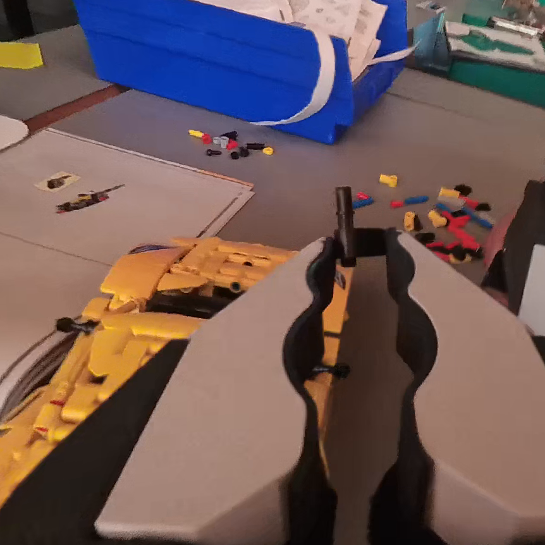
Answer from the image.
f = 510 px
How far does the camera sit from the grey table at pixel [445, 133]? Tell me briefly. Answer: It's 54.1 cm away.
Going by depth from the camera, is the point at [497, 260] the nearer one relative to the blue bin at pixel [221, 67]? (yes/no) Answer: Yes.
Does the camera see the point at [33, 366] from a shorter distance than the point at [97, 383]? (yes/no) Answer: No.
Depth estimate for the point at [126, 543], please. Tell me briefly. Answer: It's roughly 6.6 cm from the lens.
Can you tell how much farther the camera is from the point at [466, 246] than from the point at [160, 420]? Tell me briefly. Answer: Looks like 29.1 cm.
How far away does the point at [377, 366] sit from the point where this was shot? Tell me briefly. Answer: It's about 28.7 cm away.
